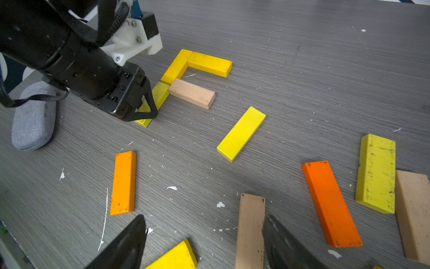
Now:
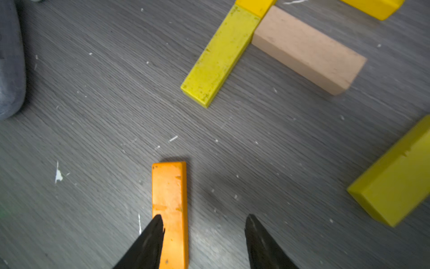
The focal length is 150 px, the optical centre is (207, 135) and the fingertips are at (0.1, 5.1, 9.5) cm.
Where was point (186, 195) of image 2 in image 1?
[134, 169]
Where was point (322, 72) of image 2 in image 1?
[196, 99]
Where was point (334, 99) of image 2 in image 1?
[209, 111]
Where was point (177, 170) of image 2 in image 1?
[129, 154]
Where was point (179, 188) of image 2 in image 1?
[129, 163]
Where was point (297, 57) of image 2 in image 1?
[186, 96]
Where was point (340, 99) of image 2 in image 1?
[212, 111]
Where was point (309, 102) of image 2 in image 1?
[197, 114]
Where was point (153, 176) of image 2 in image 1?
[116, 159]
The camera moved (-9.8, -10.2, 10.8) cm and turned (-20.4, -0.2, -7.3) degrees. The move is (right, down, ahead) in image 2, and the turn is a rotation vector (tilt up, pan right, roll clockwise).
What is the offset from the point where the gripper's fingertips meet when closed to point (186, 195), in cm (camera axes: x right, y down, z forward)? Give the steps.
Same point in image 1: (134, 169)
Lens distortion: small
With the camera's turn undone = (134, 169) rotated by (20.4, 0.2, 7.3) degrees = (135, 106)
Shift in y = 106 - 195 = -89 px
Pixels from centre = 106 - 135 = -29 px
Depth = (focal length * move down - pixels from centre * move ahead) / shift = (150 * (-10.2) - (-29) * 10.8) / (-89) = (-1530 - (-313.2)) / (-89) = -1216.8 / (-89) = 13.7 cm
Right of the camera: about -2.0 cm
Down from the camera: about 5.1 cm
From the fingertips = (right, down, depth) - fingertips = (-2.0, 5.1, 13.7) - (0.1, 5.1, 9.5) = (-2.1, 0.0, 4.2) cm
Would the fingertips close on that exact spot? no
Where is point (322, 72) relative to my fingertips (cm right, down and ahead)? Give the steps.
Same point in image 1: (196, 99)
Lens distortion: small
With the camera's turn undone = (196, 99) rotated by (20.4, 0.2, 7.3) degrees = (204, 33)
Shift in x = 204 - 322 = -118 px
Pixels from centre = 204 - 207 = -3 px
Depth = (focal length * move right - pixels from centre * move ahead) / shift = (150 * (-9.8) - (-3) * 10.8) / (-118) = (-1470 - (-32.4)) / (-118) = -1437.6 / (-118) = 12.2 cm
Right of the camera: about 9.3 cm
Down from the camera: about -4.8 cm
From the fingertips = (right, down, depth) - fingertips = (9.3, -4.8, 12.2) - (0.1, 5.1, 9.5) = (9.2, -9.9, 2.7) cm
Would the fingertips close on that exact spot? no
